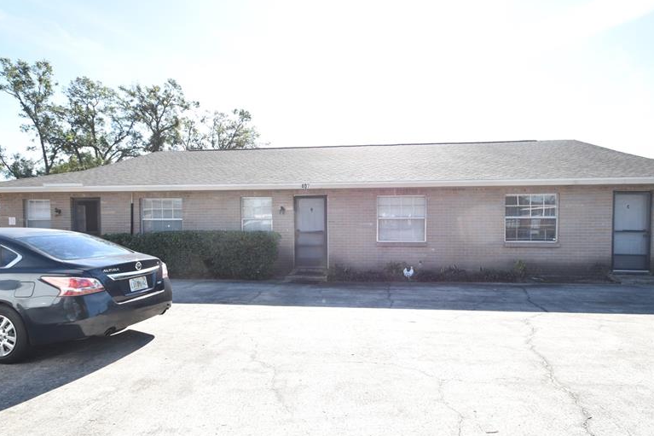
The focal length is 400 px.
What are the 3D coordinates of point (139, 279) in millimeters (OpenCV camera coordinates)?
(-2355, 778, 5054)

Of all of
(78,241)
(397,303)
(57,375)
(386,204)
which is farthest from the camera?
(386,204)

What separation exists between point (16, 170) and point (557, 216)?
4499 centimetres

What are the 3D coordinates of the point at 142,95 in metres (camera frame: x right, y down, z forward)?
(-16.30, -10.76, 36.23)

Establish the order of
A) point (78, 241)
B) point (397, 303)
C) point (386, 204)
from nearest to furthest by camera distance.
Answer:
point (78, 241)
point (397, 303)
point (386, 204)

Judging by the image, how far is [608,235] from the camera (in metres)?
10.6

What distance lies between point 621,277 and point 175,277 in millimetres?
11810

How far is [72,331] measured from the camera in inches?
170

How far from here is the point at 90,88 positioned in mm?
34728

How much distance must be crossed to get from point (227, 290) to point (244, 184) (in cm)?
349

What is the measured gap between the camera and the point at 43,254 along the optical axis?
4.63 meters

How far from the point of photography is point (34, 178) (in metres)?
13.9

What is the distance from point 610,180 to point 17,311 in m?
12.0

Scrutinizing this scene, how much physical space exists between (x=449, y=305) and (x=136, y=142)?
36.8 meters

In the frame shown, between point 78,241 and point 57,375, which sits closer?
point 57,375

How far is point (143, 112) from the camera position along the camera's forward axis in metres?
36.7

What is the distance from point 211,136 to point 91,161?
10738 mm

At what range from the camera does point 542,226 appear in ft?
35.9

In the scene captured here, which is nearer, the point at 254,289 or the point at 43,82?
the point at 254,289

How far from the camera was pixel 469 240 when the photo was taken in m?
11.0

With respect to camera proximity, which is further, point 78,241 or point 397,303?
point 397,303

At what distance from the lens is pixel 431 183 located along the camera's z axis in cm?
1059

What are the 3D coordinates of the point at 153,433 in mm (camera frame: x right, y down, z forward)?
(-1335, 1661, 3057)
